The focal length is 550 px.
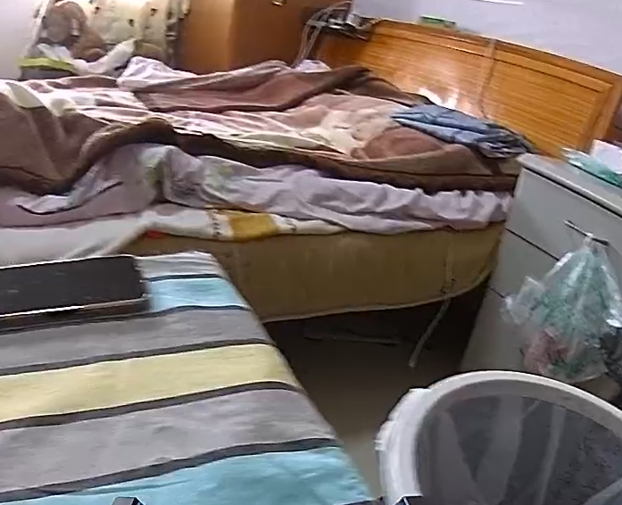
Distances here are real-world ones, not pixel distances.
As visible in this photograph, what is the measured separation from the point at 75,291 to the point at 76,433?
14.6 centimetres

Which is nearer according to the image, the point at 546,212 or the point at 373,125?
the point at 546,212

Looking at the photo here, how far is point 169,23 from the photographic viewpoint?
8.666ft

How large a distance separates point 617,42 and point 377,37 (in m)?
0.976

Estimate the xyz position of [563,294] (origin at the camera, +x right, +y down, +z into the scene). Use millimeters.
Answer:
(460, 60, 928)

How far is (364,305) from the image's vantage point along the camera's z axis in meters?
1.028

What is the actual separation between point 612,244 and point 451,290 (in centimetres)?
35.7

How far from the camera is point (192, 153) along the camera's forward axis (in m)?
0.974

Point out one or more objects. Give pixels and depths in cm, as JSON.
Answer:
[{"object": "tablet", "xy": [45, 287], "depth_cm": 38.2}, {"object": "bin", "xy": [402, 428], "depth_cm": 30.9}, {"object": "bed", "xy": [120, 161], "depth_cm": 84.7}]

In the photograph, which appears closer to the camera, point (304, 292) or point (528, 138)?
point (304, 292)

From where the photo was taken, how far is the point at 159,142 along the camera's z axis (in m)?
0.888

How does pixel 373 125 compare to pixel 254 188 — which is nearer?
pixel 254 188

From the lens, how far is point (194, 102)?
1606 millimetres

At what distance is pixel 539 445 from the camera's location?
39.3 centimetres

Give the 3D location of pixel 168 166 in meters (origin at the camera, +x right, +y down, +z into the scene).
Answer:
(-0.229, -0.146, 0.875)

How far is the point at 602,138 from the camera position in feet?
4.061

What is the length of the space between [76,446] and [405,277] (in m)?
0.855

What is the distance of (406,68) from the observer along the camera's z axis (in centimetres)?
190.3
